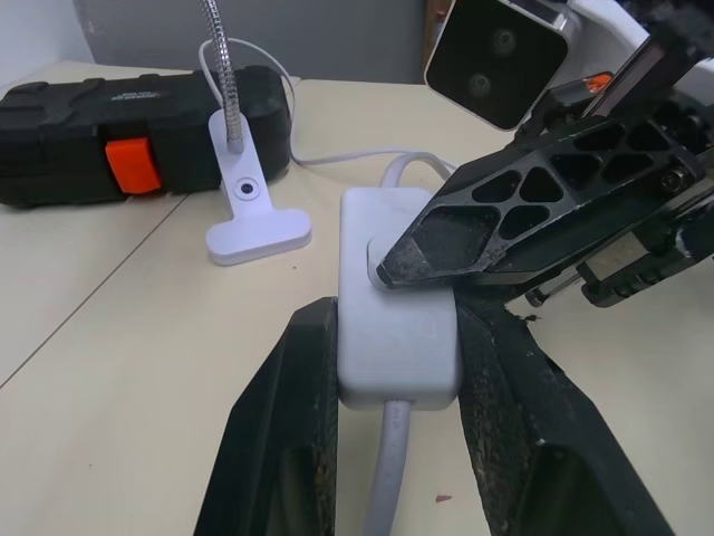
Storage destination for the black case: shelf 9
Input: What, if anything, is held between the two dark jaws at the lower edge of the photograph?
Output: The jaws are holding a white, rounded rectangular device with a cord attached.
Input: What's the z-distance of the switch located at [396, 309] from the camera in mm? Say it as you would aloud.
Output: Eighty-five millimetres.
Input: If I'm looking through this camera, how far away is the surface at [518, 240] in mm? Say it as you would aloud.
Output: Ninety-one millimetres.
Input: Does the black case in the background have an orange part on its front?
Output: Yes, the black case has an orange part on its front.
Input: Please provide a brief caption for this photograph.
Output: Robot grippers handling a white corded device
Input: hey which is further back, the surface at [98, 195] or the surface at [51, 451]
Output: The surface at [98, 195].
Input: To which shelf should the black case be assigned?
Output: Shelf 9
